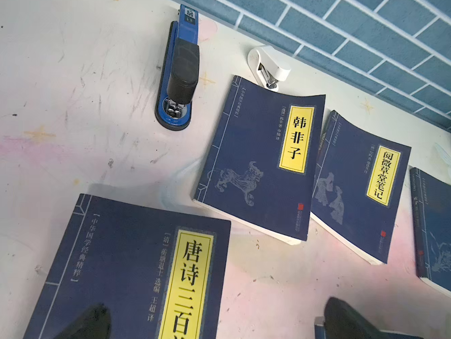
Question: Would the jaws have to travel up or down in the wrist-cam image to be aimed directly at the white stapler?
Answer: Shift up.

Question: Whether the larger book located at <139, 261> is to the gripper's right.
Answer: Nope

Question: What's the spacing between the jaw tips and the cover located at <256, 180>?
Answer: My estimate: 7.2in.

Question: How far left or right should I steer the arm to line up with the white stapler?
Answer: Just about 2.9in to the right.

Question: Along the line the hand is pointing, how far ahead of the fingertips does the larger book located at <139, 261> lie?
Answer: I'd say 2.8in.

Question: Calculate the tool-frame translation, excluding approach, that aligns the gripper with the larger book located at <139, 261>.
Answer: You'd move 2.4in to the left and 2.0in down.

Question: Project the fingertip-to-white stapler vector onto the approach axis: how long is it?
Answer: 11.0in ahead.

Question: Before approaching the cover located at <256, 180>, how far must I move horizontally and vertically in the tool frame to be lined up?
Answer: Go 1.8in to the right and 1.5in down.

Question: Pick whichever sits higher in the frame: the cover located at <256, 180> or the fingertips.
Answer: In the frame, the cover located at <256, 180> appears higher than the fingertips.

